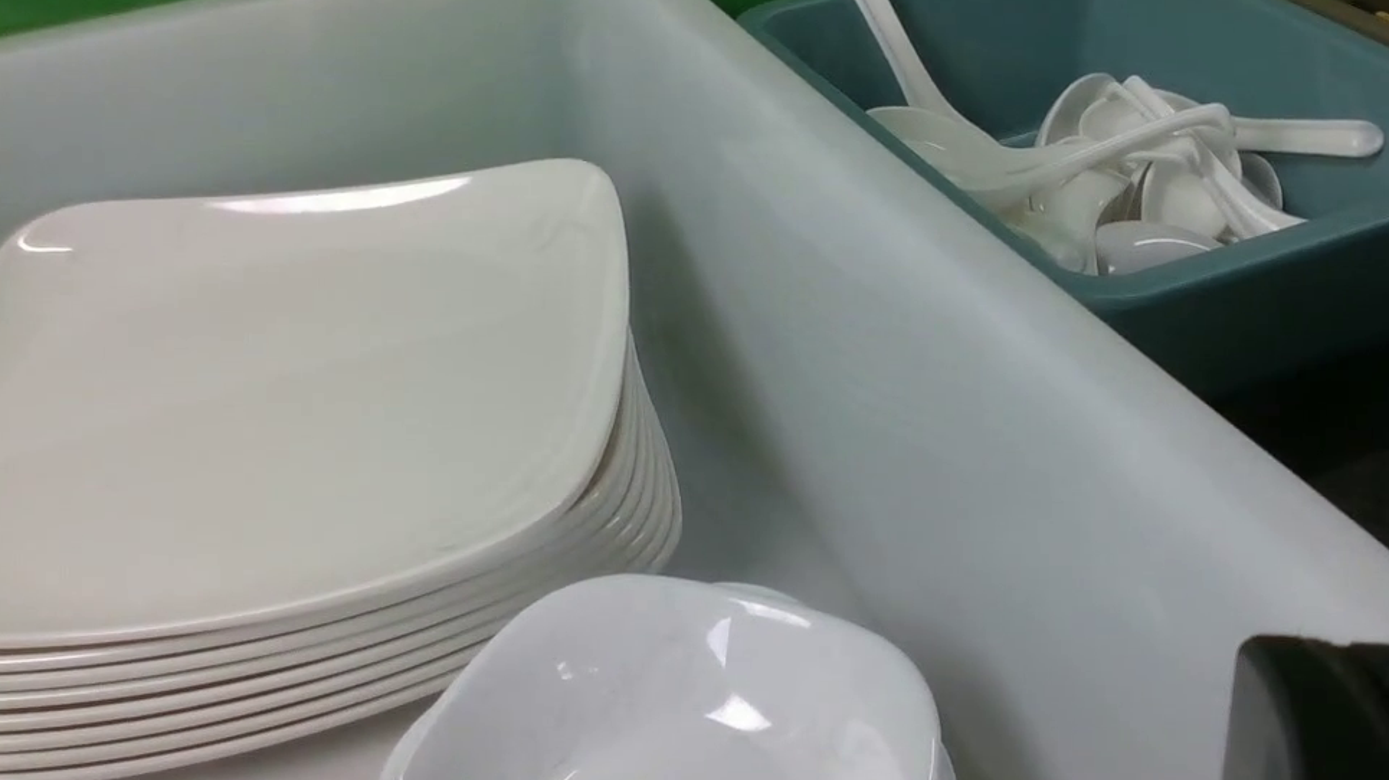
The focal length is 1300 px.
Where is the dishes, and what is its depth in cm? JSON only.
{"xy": [670, 743], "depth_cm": 34.5}
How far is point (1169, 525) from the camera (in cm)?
25.8
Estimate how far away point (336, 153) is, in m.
0.546
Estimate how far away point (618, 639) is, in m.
0.350
